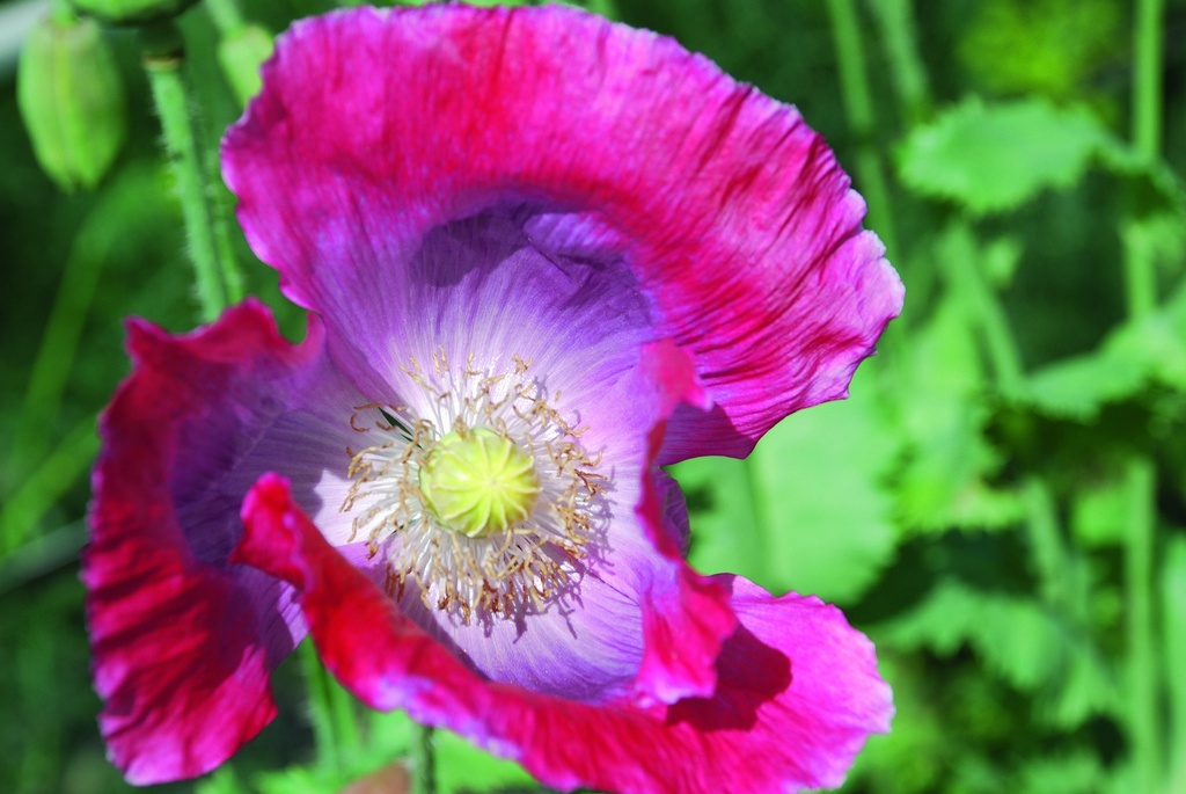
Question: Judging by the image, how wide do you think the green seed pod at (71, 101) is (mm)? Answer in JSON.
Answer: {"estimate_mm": 14}

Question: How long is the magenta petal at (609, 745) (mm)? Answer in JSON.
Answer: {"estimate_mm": 78}

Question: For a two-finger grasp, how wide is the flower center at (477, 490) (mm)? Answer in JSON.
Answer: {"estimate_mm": 32}

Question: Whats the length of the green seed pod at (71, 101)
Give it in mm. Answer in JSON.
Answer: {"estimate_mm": 23}

